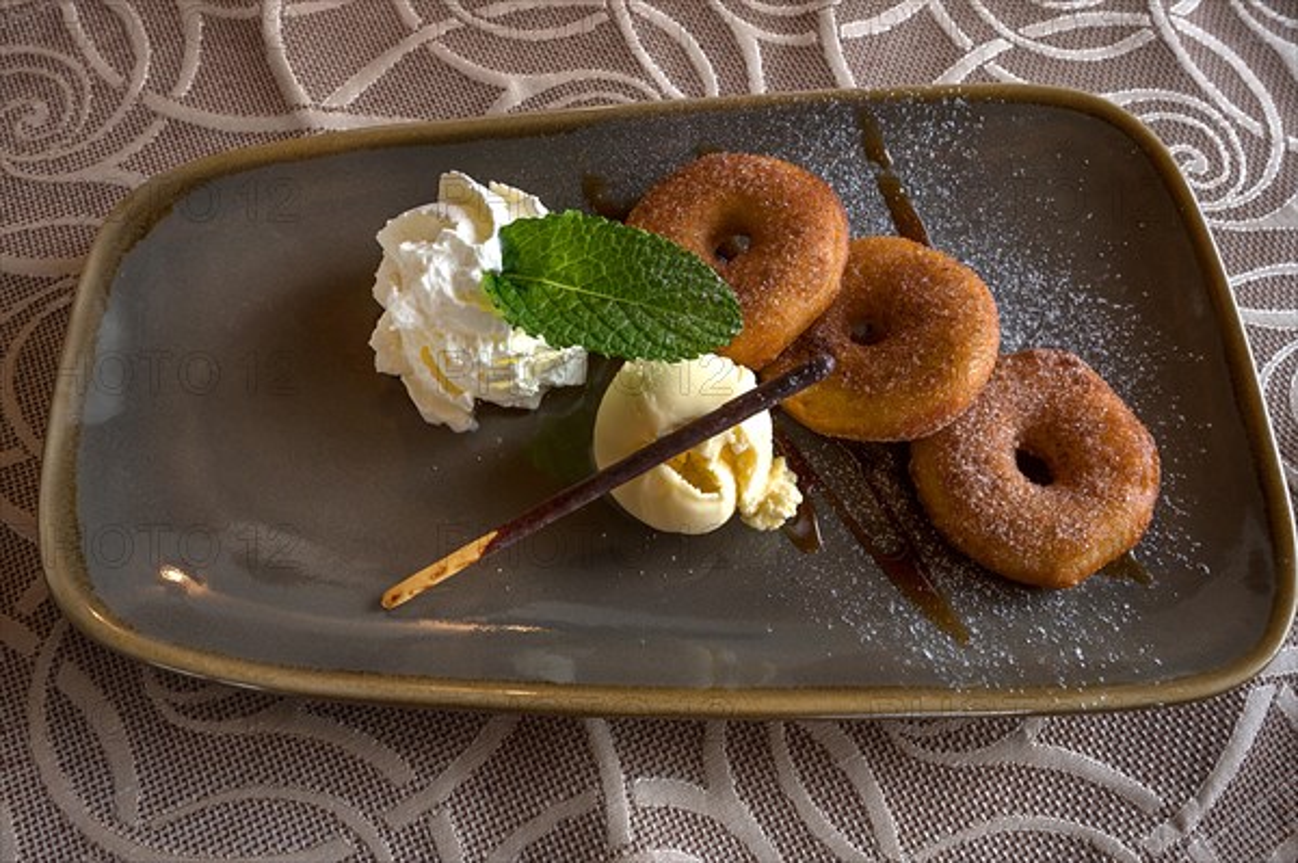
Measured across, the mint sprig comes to 3.3 centimeters.
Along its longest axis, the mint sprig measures 6.3 centimeters.
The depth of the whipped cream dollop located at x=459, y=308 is 45.9 centimeters.
